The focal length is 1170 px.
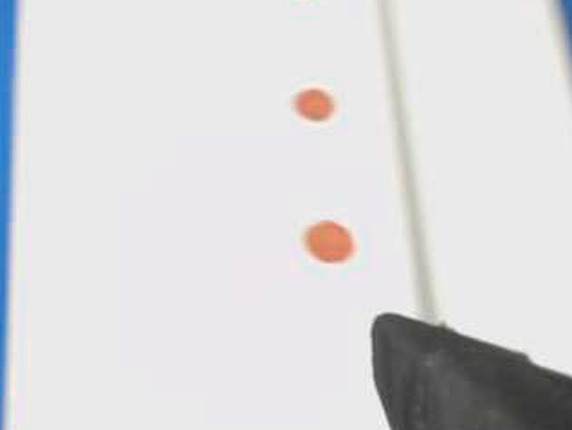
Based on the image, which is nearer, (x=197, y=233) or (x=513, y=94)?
(x=197, y=233)

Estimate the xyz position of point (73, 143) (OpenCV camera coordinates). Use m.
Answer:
(-0.078, -0.026, 0.430)

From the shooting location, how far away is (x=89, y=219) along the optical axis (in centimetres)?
41.3

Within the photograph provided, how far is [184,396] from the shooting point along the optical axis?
38.0cm

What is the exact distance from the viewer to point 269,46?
1.523 feet

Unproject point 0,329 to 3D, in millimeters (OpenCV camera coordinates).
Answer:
(-96, 38, 387)

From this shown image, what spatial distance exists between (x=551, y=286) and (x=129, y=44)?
0.183 metres

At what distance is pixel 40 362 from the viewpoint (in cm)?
38.0

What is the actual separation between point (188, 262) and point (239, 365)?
0.141ft

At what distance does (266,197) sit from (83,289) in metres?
0.075

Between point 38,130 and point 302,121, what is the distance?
0.098 metres

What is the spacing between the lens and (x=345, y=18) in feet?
1.561

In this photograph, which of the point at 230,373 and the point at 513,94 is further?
the point at 513,94

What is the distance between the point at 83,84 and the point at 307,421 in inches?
6.20

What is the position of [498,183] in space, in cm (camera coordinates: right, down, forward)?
(7.8, -1.1, 44.2)

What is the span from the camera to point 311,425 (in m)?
0.379

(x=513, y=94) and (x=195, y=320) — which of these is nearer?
(x=195, y=320)

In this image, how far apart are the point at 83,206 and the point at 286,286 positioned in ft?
0.255

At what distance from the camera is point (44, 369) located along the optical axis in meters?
0.379

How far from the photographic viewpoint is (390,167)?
17.18 inches

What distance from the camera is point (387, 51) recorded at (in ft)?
1.539
